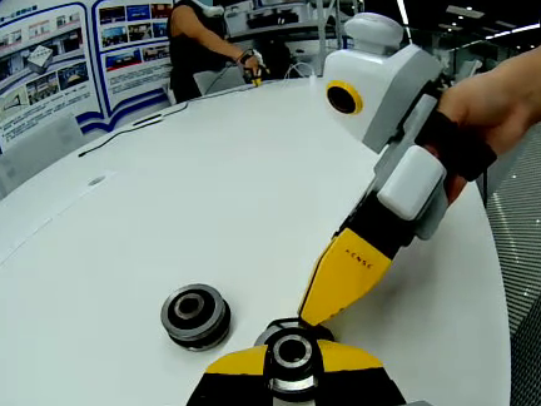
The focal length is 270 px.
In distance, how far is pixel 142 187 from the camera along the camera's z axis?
364 millimetres

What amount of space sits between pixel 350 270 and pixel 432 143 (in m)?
0.075

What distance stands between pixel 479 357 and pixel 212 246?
21.9 centimetres

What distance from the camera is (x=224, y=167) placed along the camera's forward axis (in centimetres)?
37.5

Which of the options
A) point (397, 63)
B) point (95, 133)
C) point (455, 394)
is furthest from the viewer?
point (95, 133)

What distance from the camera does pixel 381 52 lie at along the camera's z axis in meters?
0.139

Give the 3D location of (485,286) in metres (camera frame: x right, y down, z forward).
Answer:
(0.157, 0.058, 0.141)

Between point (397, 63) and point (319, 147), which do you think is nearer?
point (397, 63)

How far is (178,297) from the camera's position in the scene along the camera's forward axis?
153 millimetres

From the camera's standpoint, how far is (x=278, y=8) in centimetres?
203.4

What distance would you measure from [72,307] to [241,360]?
0.610 ft

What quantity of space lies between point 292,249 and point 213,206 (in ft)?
0.375

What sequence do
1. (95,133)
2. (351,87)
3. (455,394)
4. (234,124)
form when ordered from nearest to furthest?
(455,394) → (351,87) → (234,124) → (95,133)

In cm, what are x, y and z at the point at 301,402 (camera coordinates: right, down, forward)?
(1.4, 9.6, 10.2)

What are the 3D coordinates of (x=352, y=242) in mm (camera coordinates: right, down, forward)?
(37, 17, 114)

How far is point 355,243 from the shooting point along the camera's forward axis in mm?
113

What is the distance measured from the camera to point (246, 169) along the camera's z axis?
0.356 metres

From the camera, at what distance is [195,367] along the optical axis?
129 mm

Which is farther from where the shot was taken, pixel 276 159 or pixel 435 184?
pixel 276 159

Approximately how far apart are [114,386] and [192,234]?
15.4 centimetres

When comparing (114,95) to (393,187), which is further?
(114,95)

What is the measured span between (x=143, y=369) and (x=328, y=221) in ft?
0.628

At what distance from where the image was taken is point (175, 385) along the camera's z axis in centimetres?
11.8
